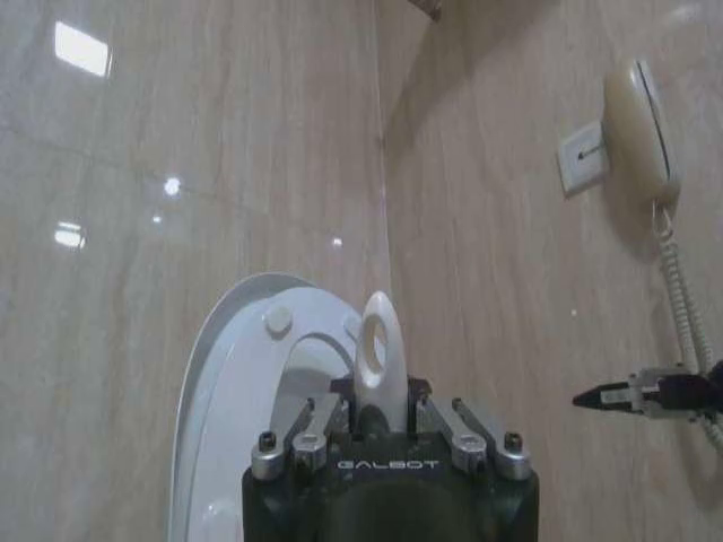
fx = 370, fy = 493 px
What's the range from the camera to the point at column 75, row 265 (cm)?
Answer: I'd estimate 62.5 cm.
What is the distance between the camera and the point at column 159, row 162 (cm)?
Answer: Roughly 76.9 cm from the viewpoint.
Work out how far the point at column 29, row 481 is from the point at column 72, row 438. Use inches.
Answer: Roughly 2.2 in.
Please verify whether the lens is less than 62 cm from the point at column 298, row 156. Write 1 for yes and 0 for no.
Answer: 0
